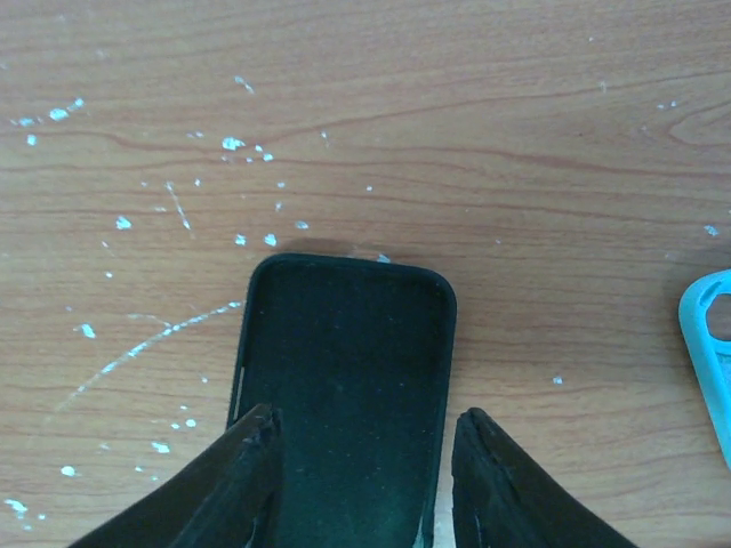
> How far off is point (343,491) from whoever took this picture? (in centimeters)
15.7 centimeters
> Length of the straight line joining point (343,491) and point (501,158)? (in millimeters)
134 millimeters
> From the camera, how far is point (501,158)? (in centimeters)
16.7 centimeters
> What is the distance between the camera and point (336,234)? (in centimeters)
17.2 centimeters
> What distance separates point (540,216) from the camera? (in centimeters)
16.3 centimeters
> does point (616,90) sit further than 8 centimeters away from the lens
yes
